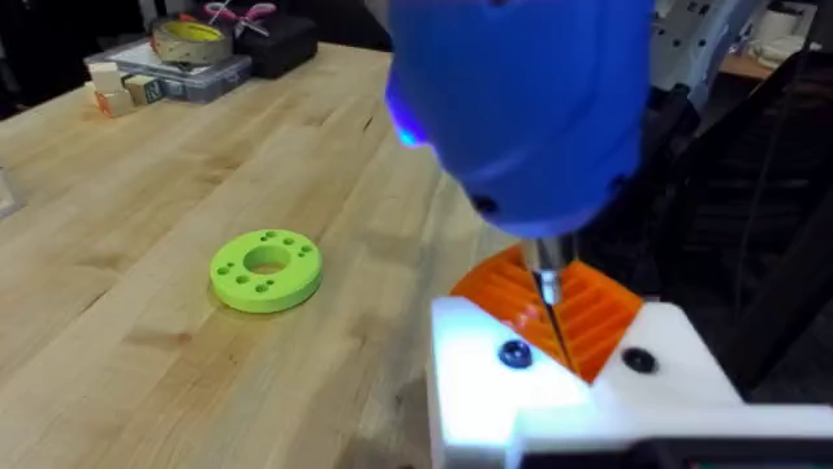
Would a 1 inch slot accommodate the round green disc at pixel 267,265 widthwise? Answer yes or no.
no
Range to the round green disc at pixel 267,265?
0.409 meters
